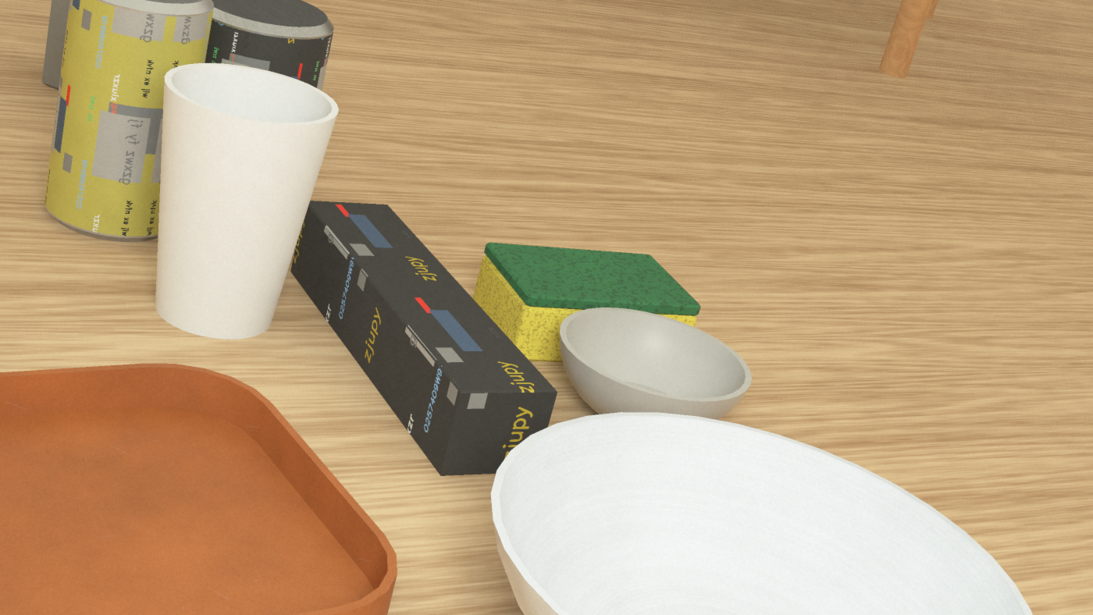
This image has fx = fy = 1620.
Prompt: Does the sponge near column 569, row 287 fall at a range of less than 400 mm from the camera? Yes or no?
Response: no

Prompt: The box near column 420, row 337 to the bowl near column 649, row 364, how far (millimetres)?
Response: 147 mm

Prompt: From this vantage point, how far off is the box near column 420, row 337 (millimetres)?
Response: 681 mm

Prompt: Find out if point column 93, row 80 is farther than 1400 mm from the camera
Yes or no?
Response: no

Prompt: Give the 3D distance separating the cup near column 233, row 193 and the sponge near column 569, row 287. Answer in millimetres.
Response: 178 mm

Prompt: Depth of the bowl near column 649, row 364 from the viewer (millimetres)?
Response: 784 mm

